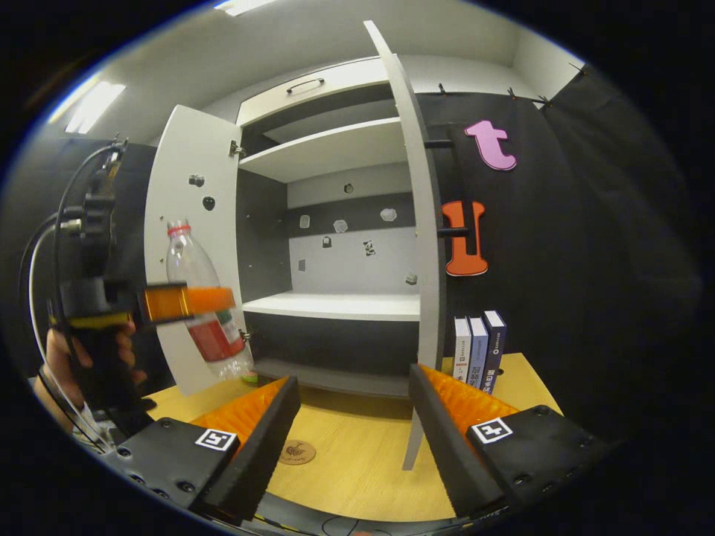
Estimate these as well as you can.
[INFO] point column 278, row 388 depth from viewpoint (centimeters): 12.0
[INFO] point column 389, row 227 z-depth (centimeters): 73.3
[INFO] Euclidean distance the open cabinet at column 329, row 305 to point column 235, row 254 (centimeters): 29.6
